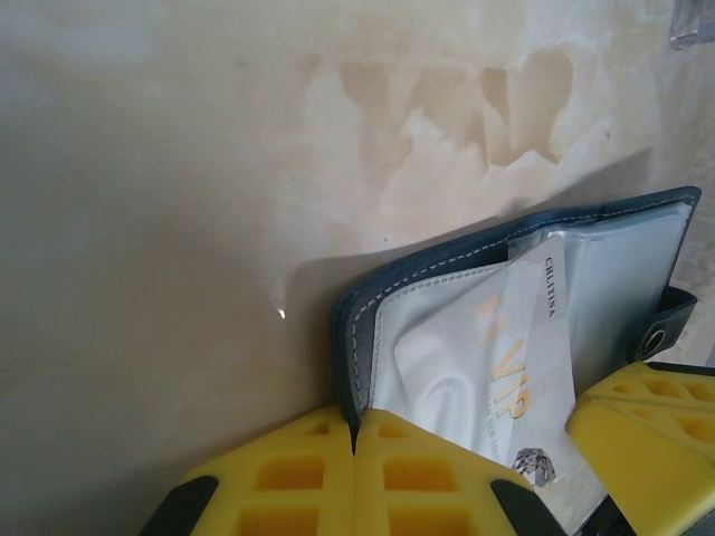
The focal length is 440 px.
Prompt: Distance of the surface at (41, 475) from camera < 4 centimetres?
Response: no

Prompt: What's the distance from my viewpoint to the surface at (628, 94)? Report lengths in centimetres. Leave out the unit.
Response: 13.7

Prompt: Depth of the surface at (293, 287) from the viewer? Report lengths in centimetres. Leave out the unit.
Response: 7.4

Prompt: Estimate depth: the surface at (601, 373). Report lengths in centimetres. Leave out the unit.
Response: 15.3

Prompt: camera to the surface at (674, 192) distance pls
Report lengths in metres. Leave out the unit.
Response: 0.148

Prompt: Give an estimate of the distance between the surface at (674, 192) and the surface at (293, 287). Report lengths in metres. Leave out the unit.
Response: 0.144

